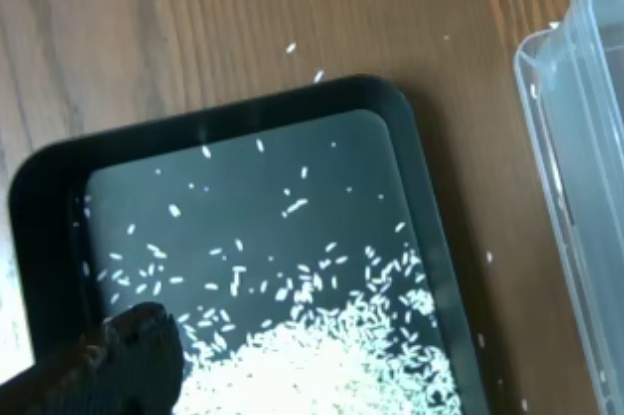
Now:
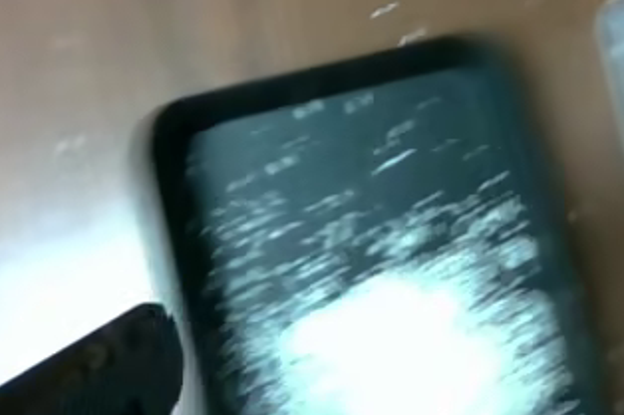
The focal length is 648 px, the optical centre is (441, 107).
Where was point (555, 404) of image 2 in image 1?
out of view
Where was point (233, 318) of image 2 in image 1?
hidden
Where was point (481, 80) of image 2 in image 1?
[389, 122]
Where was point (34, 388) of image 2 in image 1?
on the gripper
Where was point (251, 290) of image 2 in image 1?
hidden
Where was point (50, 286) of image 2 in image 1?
out of view
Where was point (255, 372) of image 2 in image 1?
out of view
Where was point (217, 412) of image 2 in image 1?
out of view
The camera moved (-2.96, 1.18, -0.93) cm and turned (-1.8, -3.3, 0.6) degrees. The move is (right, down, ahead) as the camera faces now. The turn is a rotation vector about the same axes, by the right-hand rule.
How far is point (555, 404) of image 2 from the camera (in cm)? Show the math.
In image 1: out of view, so can't triangulate
Estimated depth ~ 34.0 cm
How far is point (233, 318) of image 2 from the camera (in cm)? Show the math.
In image 1: hidden, so can't triangulate
Estimated depth ~ 33.3 cm
